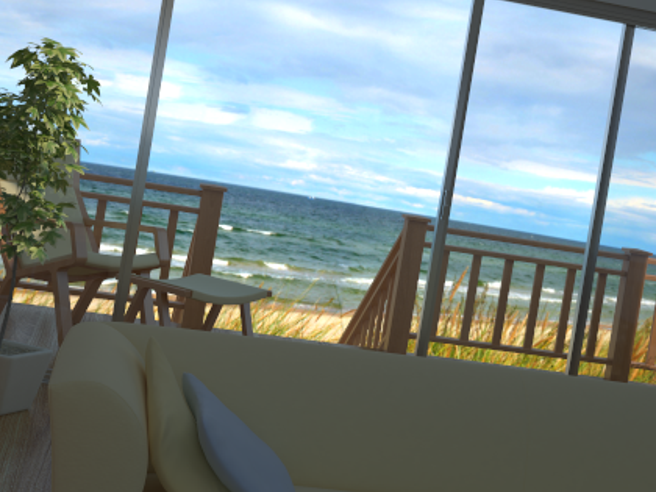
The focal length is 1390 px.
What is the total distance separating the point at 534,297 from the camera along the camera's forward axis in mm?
6219

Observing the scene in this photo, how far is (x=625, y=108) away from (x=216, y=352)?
10.3ft

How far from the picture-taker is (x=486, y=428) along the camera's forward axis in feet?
12.0

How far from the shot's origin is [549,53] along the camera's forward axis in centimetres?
612

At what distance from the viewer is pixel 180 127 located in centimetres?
1246

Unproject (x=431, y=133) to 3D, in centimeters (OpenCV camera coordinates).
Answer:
(95, -103, 1265)

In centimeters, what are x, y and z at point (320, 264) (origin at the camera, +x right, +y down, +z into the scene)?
(-6, 17, 1275)

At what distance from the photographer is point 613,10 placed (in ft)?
20.0

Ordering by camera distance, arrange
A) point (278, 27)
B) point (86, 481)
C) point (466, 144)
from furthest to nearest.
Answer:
point (278, 27), point (466, 144), point (86, 481)

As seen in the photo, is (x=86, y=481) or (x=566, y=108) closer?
(x=86, y=481)

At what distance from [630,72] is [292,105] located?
6659mm

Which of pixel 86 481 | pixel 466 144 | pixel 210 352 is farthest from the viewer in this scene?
pixel 466 144

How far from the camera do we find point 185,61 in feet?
40.7

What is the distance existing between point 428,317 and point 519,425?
2.46 metres

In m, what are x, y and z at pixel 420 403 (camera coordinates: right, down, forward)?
(0.25, 0.42, 3.67)

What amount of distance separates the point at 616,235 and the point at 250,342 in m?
2.97

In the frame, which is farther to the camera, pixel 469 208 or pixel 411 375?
pixel 469 208

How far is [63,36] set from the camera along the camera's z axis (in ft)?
19.3

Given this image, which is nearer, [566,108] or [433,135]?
[566,108]

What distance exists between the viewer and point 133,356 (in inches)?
135

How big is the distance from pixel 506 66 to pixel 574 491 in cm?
282

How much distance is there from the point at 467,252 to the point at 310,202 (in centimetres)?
660

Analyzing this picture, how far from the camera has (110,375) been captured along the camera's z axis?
3015 millimetres
